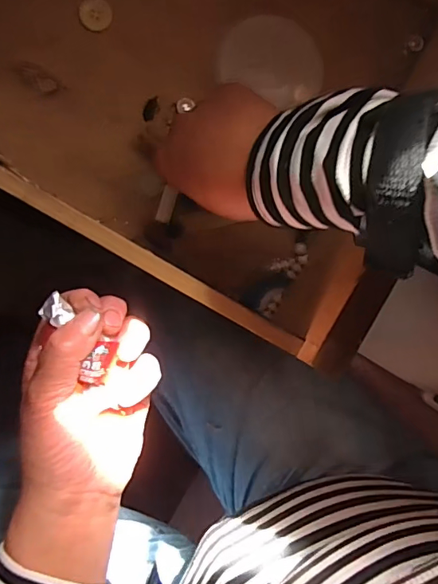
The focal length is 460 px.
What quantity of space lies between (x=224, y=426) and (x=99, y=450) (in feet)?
0.59

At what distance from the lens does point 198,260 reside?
15.12 inches

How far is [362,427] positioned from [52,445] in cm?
26.1

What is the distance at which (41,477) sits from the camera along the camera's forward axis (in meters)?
0.24

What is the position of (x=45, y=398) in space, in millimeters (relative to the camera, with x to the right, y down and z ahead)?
(-91, 56, 240)

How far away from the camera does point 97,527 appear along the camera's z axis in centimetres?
25.7

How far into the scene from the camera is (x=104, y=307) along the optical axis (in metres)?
0.27

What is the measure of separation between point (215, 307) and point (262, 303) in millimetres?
93

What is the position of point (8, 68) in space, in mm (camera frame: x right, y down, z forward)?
(-159, -169, 344)

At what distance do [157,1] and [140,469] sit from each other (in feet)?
1.90

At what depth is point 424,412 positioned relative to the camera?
466 millimetres

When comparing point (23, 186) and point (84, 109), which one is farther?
point (84, 109)

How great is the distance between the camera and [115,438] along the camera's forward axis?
26.9 centimetres

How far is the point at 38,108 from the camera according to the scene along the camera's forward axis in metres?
0.35

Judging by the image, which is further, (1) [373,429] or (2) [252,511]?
(1) [373,429]

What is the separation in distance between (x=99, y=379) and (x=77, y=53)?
0.26 meters

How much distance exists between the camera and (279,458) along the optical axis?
1.294ft

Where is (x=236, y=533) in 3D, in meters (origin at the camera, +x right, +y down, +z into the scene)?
(0.012, 0.171, 0.328)

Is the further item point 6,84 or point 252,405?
point 252,405

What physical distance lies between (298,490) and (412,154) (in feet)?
0.89

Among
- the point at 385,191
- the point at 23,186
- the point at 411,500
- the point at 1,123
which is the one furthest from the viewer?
the point at 1,123

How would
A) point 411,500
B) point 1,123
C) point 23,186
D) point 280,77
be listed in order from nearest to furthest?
point 23,186
point 411,500
point 1,123
point 280,77

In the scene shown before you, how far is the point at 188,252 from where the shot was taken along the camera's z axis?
381mm
